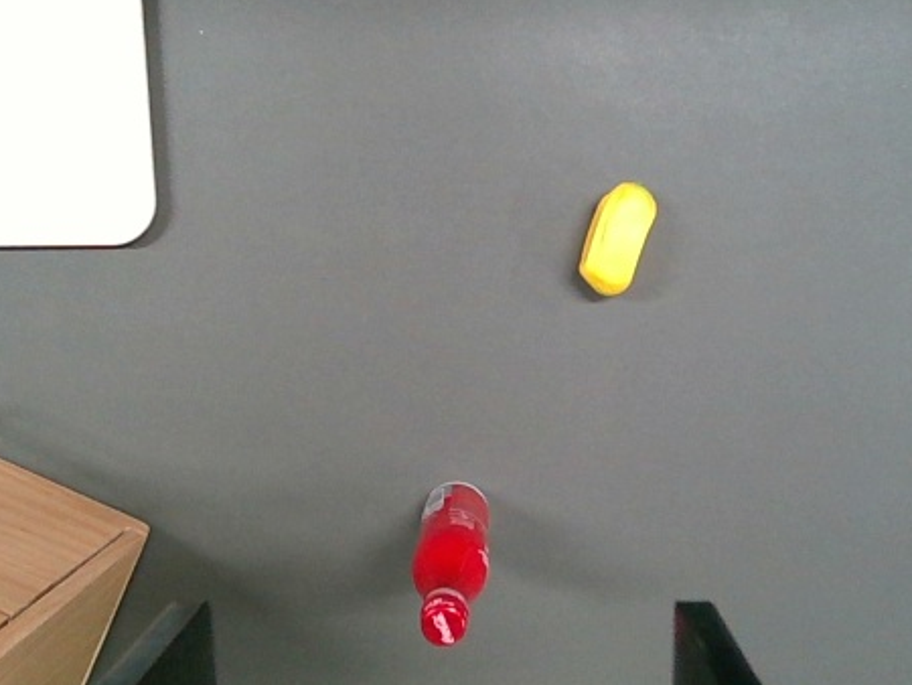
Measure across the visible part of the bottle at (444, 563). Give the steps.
True span ~ 4.8 cm
Opposite edges: (414, 563), (487, 565)
Span in the image = sqrt((487 - 414)**2 + (565 - 563)**2) = 73 px
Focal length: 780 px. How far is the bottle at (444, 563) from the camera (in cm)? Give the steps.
Depth = focal length * true span / span in the image = 780 * 4.8 / 73 = 51.3 cm
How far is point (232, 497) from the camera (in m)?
0.628
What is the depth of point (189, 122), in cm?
58.0
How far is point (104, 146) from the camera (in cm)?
58.1
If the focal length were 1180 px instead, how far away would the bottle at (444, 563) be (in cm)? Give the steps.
Depth = focal length * true span / span in the image = 1180 * 4.8 / 73 = 77.6 cm
